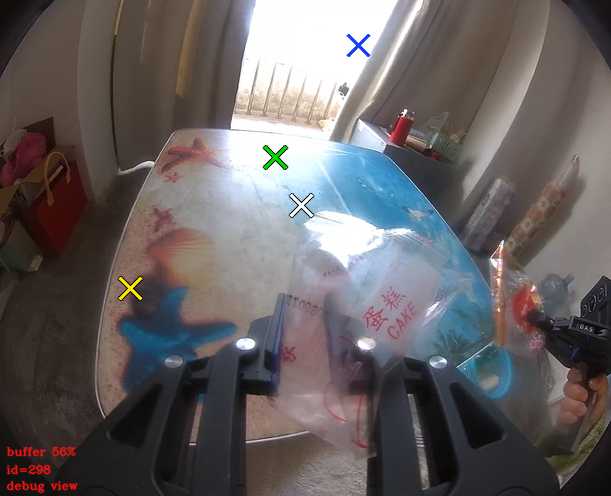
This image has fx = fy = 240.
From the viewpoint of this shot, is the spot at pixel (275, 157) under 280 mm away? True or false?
false
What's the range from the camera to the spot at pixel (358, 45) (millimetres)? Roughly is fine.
It's about 1514 mm away.
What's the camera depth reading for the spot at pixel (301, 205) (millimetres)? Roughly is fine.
358 mm, roughly.
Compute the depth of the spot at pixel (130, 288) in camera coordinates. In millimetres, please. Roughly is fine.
Estimated at 193 mm.
